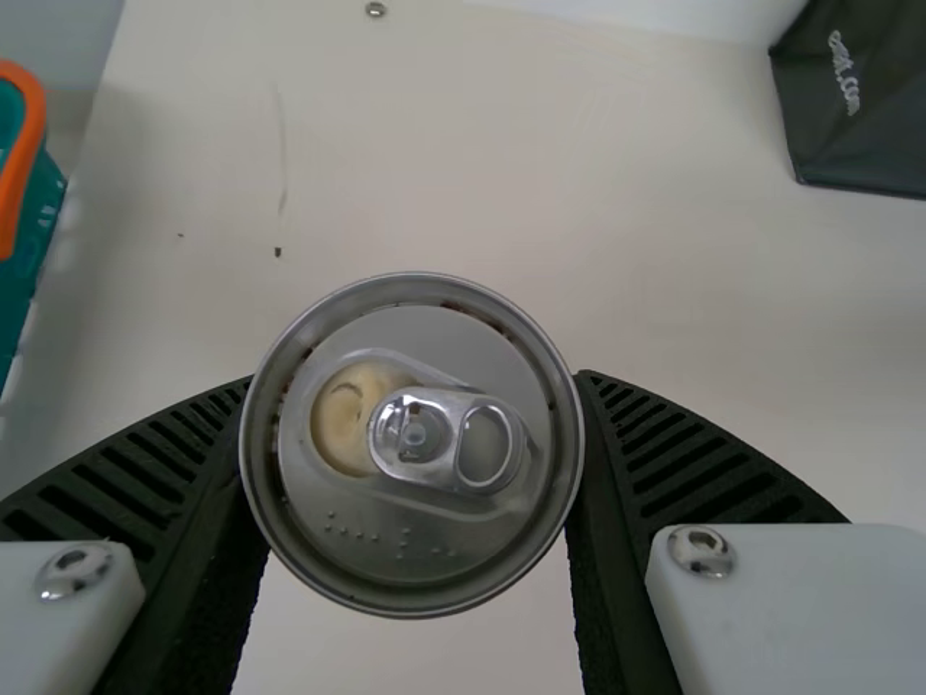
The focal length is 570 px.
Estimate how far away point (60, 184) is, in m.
0.322
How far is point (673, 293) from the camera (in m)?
0.360
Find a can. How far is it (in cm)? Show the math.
Position in the image: (413, 437)
Edges: (289, 567), (534, 323)
Size in pixels = √((534 − 289)² + (567 − 323)²) = 346 px
Real size ≈ 6.0 cm
Depth = focal length × real size / size in pixels = 570 × 6.0 / 346 = 9.9 cm
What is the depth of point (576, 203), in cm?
37.3
